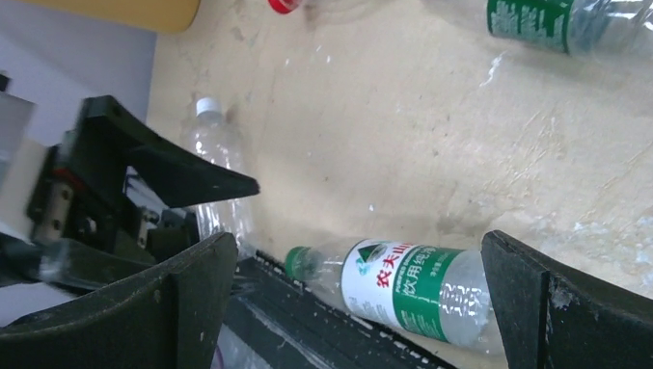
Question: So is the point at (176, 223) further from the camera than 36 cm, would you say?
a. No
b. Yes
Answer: b.

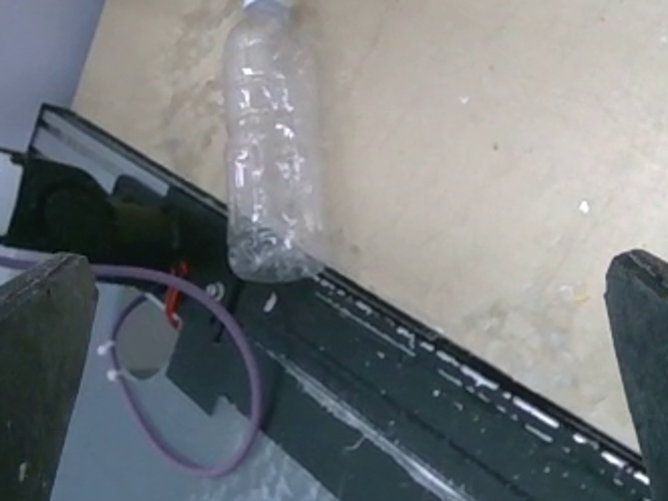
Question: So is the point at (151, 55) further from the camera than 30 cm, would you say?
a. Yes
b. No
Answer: a.

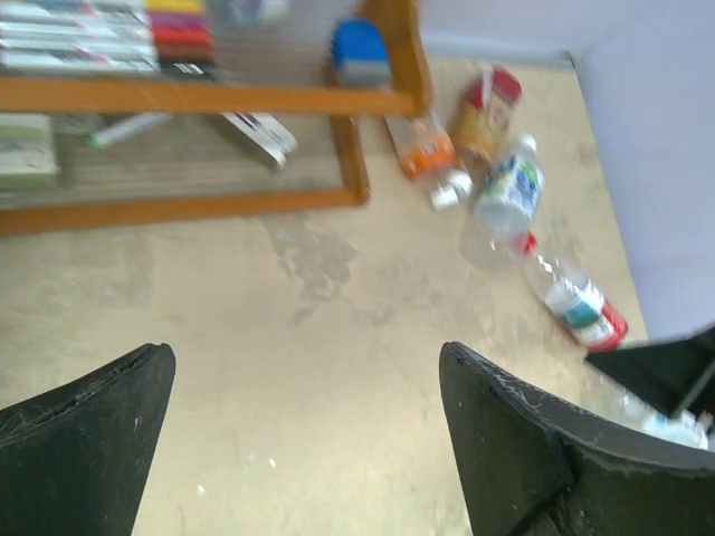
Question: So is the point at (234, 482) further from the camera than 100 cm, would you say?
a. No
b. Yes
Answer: a.

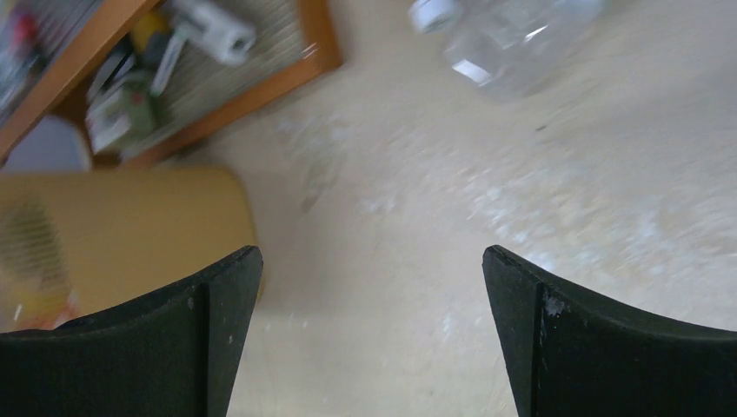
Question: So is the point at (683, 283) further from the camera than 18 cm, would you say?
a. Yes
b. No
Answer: a.

